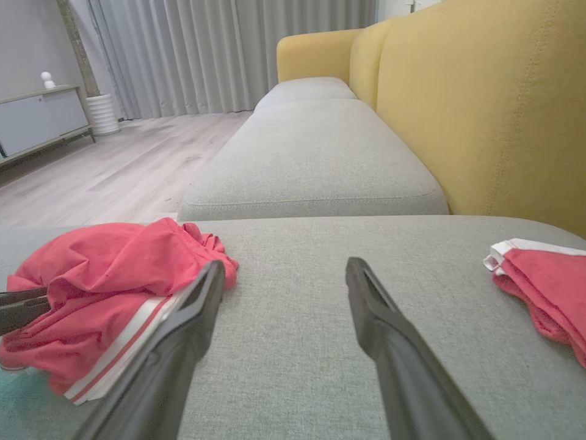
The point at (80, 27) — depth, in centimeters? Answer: Approx. 291.3 centimetres
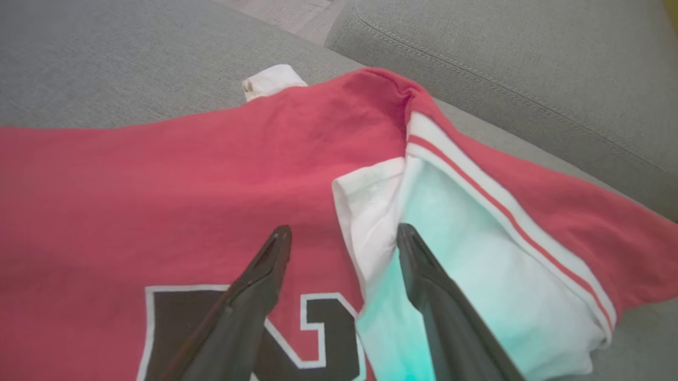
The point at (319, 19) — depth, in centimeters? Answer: Approx. 83.4 centimetres
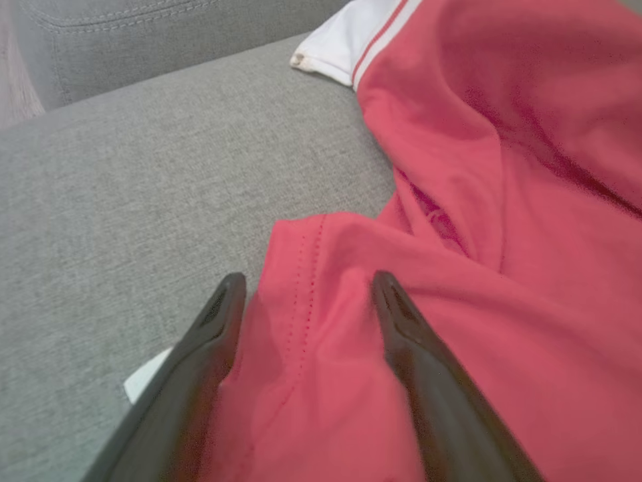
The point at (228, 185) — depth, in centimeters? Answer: Approx. 14.1 centimetres
